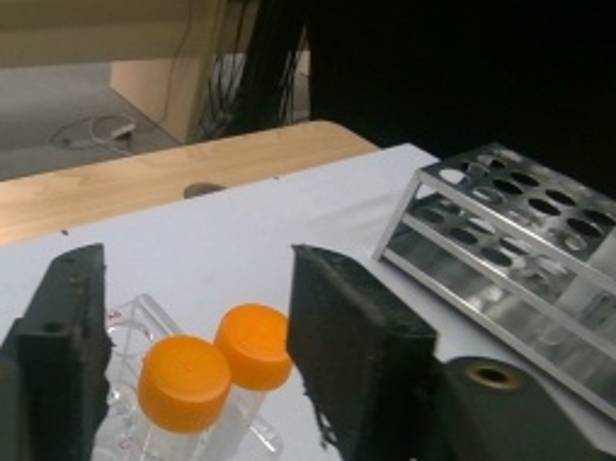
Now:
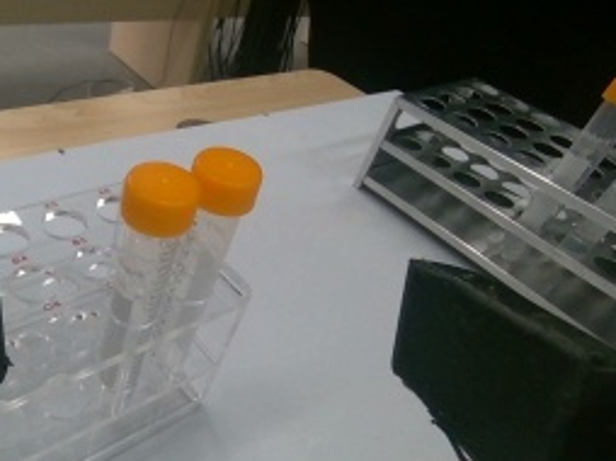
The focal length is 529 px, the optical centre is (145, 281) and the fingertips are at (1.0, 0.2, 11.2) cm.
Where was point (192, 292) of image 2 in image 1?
[218, 450]
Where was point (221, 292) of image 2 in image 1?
[251, 448]
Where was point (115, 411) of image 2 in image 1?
out of view
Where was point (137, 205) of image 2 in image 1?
[159, 397]
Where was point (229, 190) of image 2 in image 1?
[260, 365]
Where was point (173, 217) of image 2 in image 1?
[200, 411]
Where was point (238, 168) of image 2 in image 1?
[270, 332]
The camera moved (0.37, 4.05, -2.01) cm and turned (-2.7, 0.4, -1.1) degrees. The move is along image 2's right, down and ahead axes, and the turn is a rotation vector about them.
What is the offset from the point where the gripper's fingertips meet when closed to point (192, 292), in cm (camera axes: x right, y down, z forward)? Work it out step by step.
In image 1: (218, 450)
Lens distortion: small
Without the rotation = (218, 450) rotated by (2.7, -0.4, 1.1) degrees = (210, 424)
Disparity in y = 424 - 292 = 132 px
Pixels from centre = 424 - 281 = 143 px
Depth = (focal length * move down - pixels from centre * move ahead) / disparity = (529 * 4.05 - 143 * (-2.01)) / 132 = (2142.45 - (-287.43)) / 132 = 2429.88 / 132 = 18.4 cm
Right of the camera = (x - centre x) * depth / focal length = (192 - 145) * 18.4 / 529 = 1.6 cm
Down from the camera = (y - centre y) * depth / focal length = (292 - 281) * 18.4 / 529 = 0.4 cm
From the fingertips = (right, down, depth) - fingertips = (1.6, 0.4, 18.4) - (1.0, 0.2, 11.2) = (0.6, 0.2, 7.2) cm
Would closing now pinch that exact spot? no
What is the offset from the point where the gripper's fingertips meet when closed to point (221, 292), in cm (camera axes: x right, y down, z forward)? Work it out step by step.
In image 1: (251, 448)
Lens distortion: small
Without the rotation = (251, 448) rotated by (2.7, -0.4, 1.1) degrees = (243, 423)
Disparity in y = 423 - 292 = 131 px
Pixels from centre = 423 - 281 = 142 px
Depth = (focal length * move down - pixels from centre * move ahead) / disparity = (529 * 4.05 - 142 * (-2.01)) / 131 = (2142.45 - (-285.42)) / 131 = 2427.87 / 131 = 18.5 cm
Right of the camera = (x - centre x) * depth / focal length = (221 - 145) * 18.5 / 529 = 2.7 cm
Down from the camera = (y - centre y) * depth / focal length = (292 - 281) * 18.5 / 529 = 0.4 cm
From the fingertips = (right, down, depth) - fingertips = (2.7, 0.4, 18.5) - (1.0, 0.2, 11.2) = (1.7, 0.2, 7.3) cm
Would closing now pinch that exact spot? no
